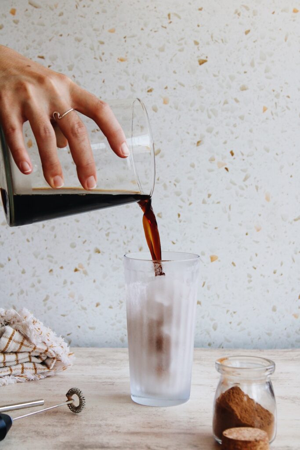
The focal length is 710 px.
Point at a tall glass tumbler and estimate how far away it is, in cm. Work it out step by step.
Location: (161, 327)
Edge pixels: (160, 405), (163, 251)
Span in pixels = sqrt((163 - 160)^2 + (405 - 251)^2) = 154 px
Actual span: about 14.9 cm
Distance = focal length * actual span / span in pixels = 710 * 14.9 / 154 = 68.7 cm
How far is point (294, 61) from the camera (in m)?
0.882
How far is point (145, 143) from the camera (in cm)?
65.4
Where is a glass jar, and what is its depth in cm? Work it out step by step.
Location: (244, 395)
Edge pixels: (243, 426), (245, 356)
Span in pixels = sqrt((245 - 243)^2 + (426 - 356)^2) = 70 px
Actual span: about 5.9 cm
Distance = focal length * actual span / span in pixels = 710 * 5.9 / 70 = 59.8 cm
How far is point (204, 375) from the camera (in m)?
0.771
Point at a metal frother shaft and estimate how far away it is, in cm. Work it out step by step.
Location: (44, 409)
Edge pixels: (12, 419), (73, 400)
Span in pixels = sqrt((73 - 12)^2 + (419 - 400)^2) = 64 px
Actual span: about 6.0 cm
Distance = focal length * actual span / span in pixels = 710 * 6.0 / 64 = 66.6 cm
